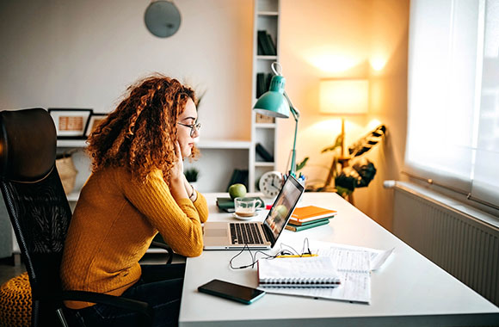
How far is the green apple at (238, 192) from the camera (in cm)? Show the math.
Opposite edges: (228, 193), (246, 188)
True span ≈ 9.4 cm
Apparent span = sqrt((246 - 228)^2 + (193 - 188)^2) = 19 px
Focal length ≈ 450 px
Depth = focal length * true span / apparent span = 450 * 9.4 / 19 = 222.6 cm
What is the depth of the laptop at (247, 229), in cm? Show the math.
Opposite edges: (203, 248), (303, 192)
True span ≈ 44.8 cm
Apparent span = sqrt((303 - 203)^2 + (248 - 192)^2) = 115 px
Depth = focal length * true span / apparent span = 450 * 44.8 / 115 = 175.3 cm
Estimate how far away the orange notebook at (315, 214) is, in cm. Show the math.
Opposite edges: (289, 218), (336, 212)
True span ≈ 20.9 cm
Apparent span = sqrt((336 - 289)^2 + (218 - 212)^2) = 47 px
Depth = focal length * true span / apparent span = 450 * 20.9 / 47 = 200.1 cm
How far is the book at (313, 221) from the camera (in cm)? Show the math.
Opposite edges: (288, 220), (332, 217)
True span ≈ 18.5 cm
Apparent span = sqrt((332 - 288)^2 + (220 - 217)^2) = 44 px
Depth = focal length * true span / apparent span = 450 * 18.5 / 44 = 189.2 cm
